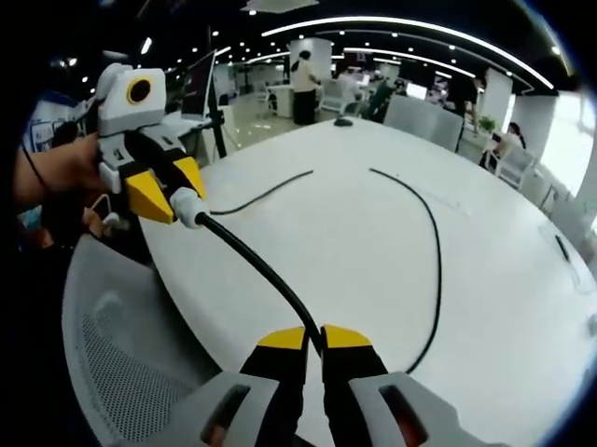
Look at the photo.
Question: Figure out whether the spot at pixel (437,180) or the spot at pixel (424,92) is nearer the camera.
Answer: spot at pixel (437,180)

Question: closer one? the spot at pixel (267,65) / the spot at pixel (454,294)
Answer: spot at pixel (454,294)

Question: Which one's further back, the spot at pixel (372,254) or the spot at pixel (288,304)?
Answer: spot at pixel (372,254)

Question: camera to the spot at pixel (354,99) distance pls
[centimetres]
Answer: 240.5

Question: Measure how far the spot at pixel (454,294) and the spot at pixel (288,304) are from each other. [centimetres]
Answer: 27.5

